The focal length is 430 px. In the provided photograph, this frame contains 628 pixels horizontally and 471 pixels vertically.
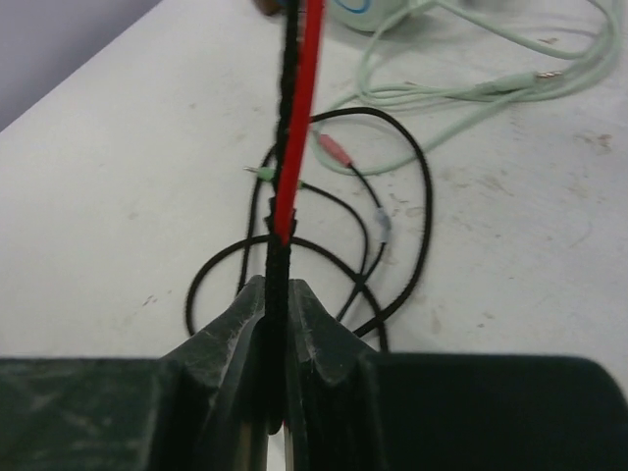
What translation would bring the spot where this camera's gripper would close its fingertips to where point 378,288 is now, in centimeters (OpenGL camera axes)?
(4.8, -1.1, -8.7)

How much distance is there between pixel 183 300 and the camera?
26.9 centimetres

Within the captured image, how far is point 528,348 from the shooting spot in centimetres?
19.9

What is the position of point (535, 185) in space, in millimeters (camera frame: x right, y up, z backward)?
(122, 27, -242)

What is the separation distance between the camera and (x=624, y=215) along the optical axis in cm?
21.9

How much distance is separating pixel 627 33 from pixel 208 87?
1.042ft

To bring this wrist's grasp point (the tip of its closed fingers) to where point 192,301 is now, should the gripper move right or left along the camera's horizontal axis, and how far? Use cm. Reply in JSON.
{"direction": "left", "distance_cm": 6.4}

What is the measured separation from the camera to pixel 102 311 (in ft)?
0.932

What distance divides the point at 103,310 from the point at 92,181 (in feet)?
0.464

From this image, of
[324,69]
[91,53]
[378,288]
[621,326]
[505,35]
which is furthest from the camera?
[91,53]

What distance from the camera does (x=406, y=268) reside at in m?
0.237

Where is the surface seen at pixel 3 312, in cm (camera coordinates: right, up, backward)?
(-24.1, -6.0, -31.3)

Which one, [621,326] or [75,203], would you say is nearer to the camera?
[621,326]

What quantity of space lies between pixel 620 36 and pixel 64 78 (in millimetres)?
577

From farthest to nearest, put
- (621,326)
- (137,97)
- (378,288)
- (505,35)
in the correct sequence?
1. (137,97)
2. (505,35)
3. (378,288)
4. (621,326)

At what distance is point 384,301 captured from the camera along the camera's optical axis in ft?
0.757

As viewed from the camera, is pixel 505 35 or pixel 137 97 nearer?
pixel 505 35

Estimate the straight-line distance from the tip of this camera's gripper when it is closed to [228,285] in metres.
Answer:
0.125

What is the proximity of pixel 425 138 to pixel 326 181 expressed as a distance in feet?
0.230

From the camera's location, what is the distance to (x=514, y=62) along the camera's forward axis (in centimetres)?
29.6

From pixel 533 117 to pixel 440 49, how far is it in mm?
97

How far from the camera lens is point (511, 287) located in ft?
0.708

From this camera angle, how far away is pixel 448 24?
13.31 inches

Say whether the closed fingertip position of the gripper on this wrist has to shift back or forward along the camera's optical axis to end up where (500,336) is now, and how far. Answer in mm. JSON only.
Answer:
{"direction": "forward", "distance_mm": 56}

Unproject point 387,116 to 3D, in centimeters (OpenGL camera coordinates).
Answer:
(4.9, 8.1, -29.4)

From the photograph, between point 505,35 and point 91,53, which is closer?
point 505,35

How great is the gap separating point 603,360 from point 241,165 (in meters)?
0.246
